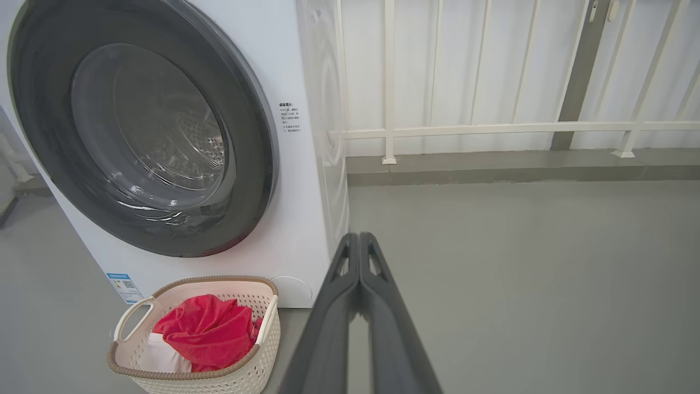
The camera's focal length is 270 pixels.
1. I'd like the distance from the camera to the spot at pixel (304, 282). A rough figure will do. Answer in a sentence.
The depth at the spot at pixel (304, 282) is 64 centimeters.
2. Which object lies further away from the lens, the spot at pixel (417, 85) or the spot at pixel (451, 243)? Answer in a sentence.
Ranking the spot at pixel (417, 85) and the spot at pixel (451, 243) by depth, the farther comes out as the spot at pixel (417, 85).
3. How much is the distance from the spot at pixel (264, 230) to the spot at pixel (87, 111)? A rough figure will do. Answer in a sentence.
The straight-line distance between the spot at pixel (264, 230) and the spot at pixel (87, 111) is 40 centimeters.
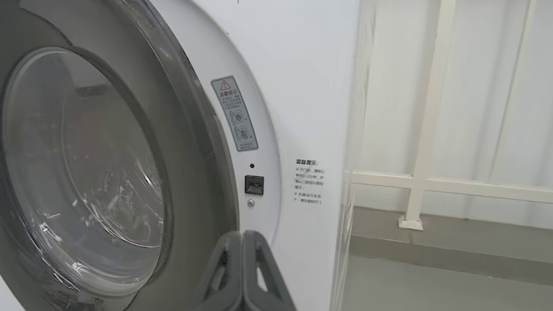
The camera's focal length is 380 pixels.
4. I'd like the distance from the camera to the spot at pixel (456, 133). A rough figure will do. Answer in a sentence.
The depth at the spot at pixel (456, 133) is 136 centimeters.
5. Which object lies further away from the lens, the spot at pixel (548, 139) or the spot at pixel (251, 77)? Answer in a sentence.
Ranking the spot at pixel (548, 139) and the spot at pixel (251, 77) by depth, the farther comes out as the spot at pixel (548, 139).
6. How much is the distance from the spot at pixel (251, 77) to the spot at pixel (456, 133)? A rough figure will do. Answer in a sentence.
The straight-line distance between the spot at pixel (251, 77) and the spot at pixel (456, 133) is 115 centimeters.
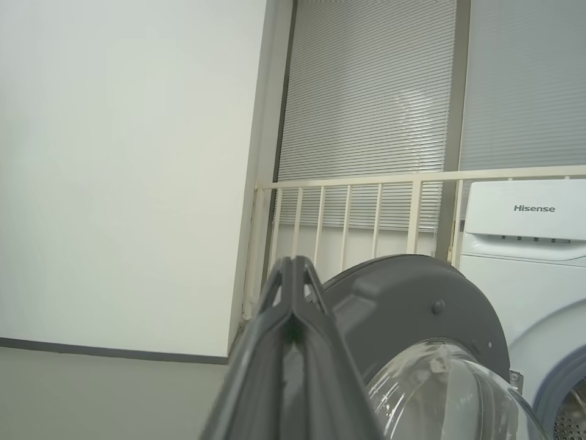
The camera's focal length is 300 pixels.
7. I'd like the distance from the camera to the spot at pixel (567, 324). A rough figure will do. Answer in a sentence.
The depth at the spot at pixel (567, 324) is 42 centimeters.
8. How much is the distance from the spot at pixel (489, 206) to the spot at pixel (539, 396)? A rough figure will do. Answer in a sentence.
The straight-line distance between the spot at pixel (489, 206) and the spot at pixel (539, 396) is 31 centimeters.
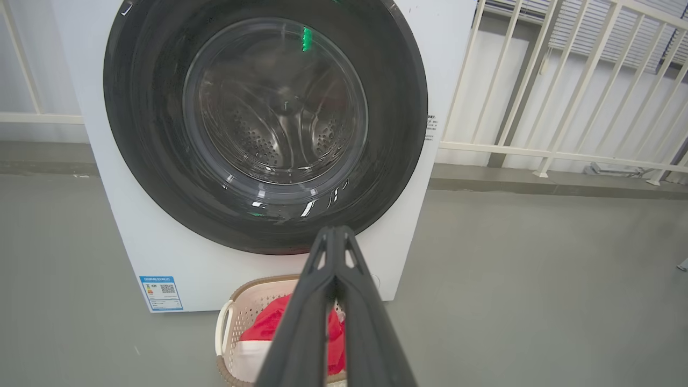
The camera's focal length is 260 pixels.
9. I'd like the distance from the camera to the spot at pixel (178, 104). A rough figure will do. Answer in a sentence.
The depth at the spot at pixel (178, 104) is 40 centimeters.
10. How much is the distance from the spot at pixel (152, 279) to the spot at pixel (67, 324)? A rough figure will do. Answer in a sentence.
The straight-line distance between the spot at pixel (152, 279) and the spot at pixel (67, 324) is 26 centimeters.
